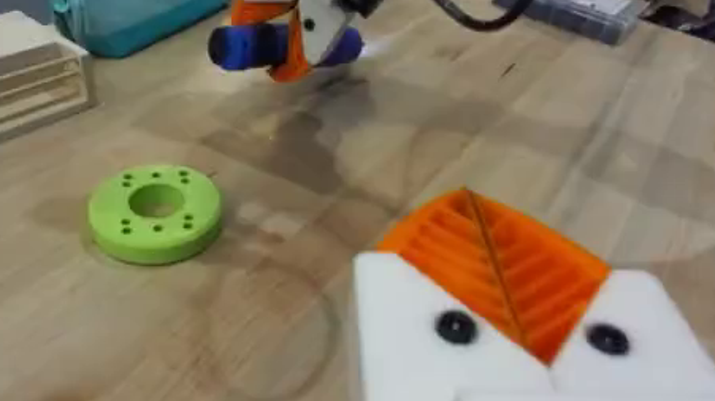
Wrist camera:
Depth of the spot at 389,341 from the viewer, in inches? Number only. 4.5
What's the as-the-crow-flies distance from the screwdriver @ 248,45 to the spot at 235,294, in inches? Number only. 8.4
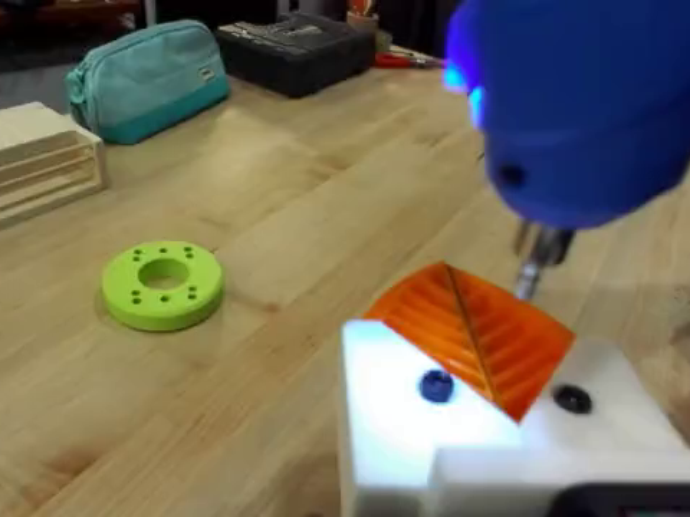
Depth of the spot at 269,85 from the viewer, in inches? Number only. 30.0
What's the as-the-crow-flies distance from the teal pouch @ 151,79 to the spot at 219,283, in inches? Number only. 12.8
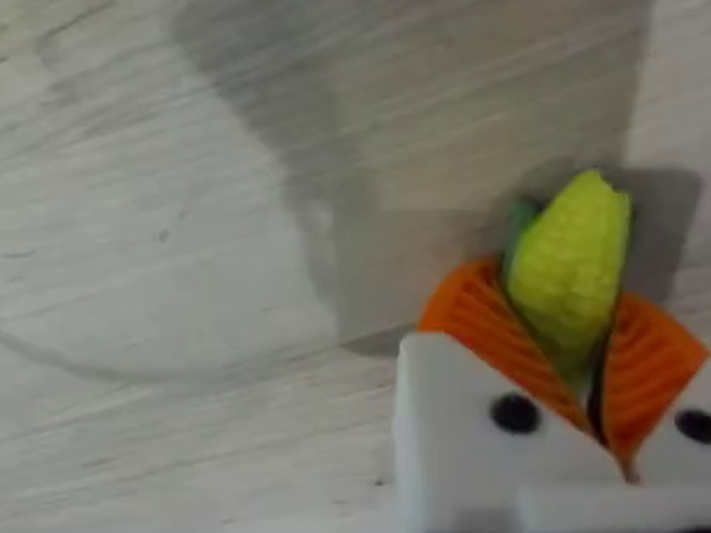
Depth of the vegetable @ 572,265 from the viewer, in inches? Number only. 7.0
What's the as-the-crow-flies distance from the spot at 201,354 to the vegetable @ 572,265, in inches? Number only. 4.9
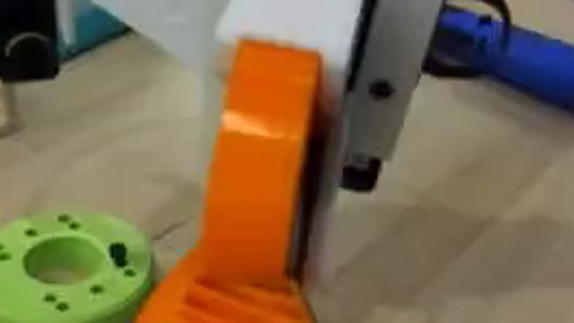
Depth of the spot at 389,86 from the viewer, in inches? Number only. 10.0
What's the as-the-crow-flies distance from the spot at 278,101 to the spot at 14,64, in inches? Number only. 8.4
